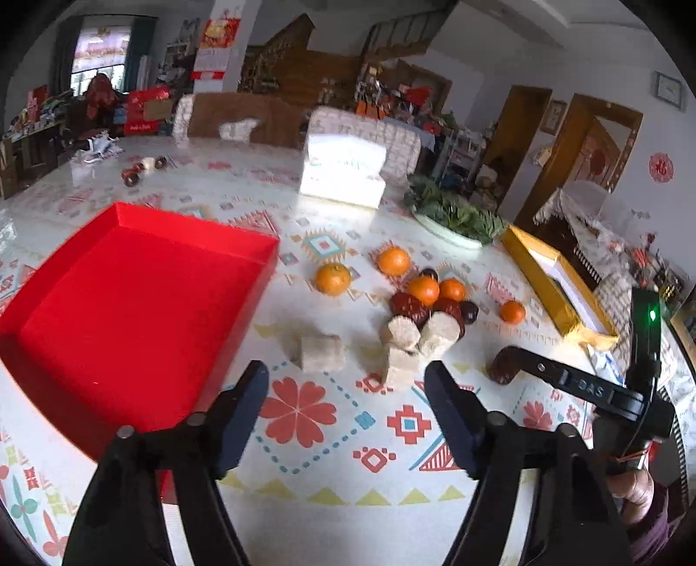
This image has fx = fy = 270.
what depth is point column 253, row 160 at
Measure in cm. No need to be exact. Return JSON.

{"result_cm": 50}

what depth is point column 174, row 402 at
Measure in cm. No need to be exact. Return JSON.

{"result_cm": 14}

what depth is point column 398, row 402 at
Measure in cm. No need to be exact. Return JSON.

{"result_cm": 19}

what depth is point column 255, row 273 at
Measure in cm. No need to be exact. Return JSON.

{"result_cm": 25}

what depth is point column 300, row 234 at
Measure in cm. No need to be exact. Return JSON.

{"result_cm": 33}

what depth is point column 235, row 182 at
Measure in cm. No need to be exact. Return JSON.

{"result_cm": 40}

